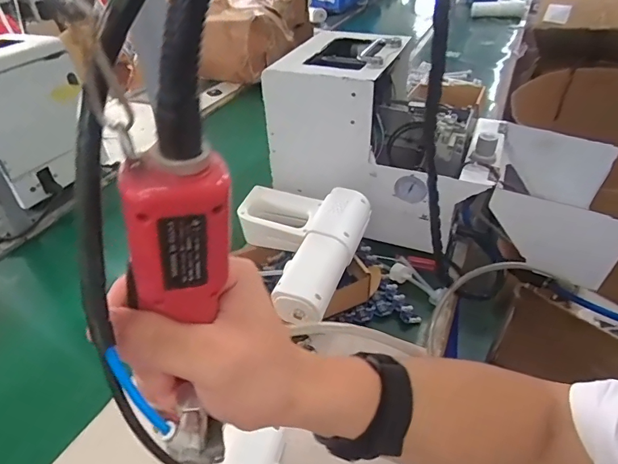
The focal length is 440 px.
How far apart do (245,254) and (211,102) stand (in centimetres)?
83.9

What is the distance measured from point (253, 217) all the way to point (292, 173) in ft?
0.420

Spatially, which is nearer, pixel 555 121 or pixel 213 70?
pixel 213 70

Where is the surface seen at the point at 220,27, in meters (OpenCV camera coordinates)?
(-0.263, -0.603, 1.289)

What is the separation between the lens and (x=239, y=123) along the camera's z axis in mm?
1268

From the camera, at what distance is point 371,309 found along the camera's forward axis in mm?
617

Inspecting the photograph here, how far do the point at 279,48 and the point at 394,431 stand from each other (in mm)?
1234

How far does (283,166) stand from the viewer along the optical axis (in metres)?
0.716

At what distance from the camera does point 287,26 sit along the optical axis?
146.2 cm

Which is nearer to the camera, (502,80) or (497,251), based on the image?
(497,251)

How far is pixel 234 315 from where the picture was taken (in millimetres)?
212

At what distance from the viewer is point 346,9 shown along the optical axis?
2160 mm

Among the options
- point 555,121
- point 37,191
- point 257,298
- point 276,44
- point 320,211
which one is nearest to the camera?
point 257,298

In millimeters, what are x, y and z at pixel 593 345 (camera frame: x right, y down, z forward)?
(522, 208, 800)

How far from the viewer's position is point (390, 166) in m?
0.640

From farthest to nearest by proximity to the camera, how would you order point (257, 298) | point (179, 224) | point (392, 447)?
point (392, 447) → point (257, 298) → point (179, 224)

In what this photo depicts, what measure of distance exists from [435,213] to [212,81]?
3.639ft

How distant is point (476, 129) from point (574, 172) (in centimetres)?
19.3

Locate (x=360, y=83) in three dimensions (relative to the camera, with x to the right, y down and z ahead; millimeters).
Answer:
(69, -199, 586)

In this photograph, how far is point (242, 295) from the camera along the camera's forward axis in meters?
0.220

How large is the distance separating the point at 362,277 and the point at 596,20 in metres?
1.959

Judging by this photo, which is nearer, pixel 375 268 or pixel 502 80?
pixel 375 268

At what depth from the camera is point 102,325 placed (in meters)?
0.165
